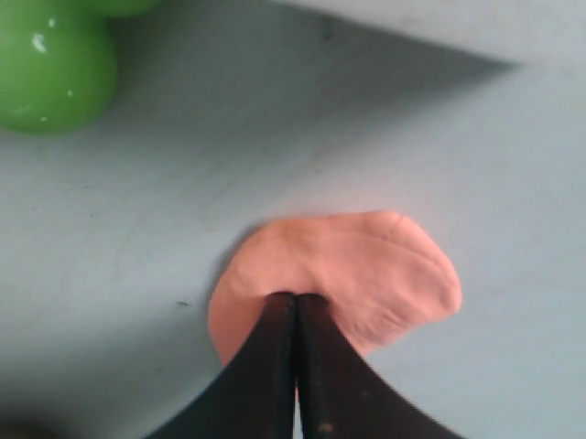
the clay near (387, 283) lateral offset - right by 2.2 centimeters
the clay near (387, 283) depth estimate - 11.2 centimeters
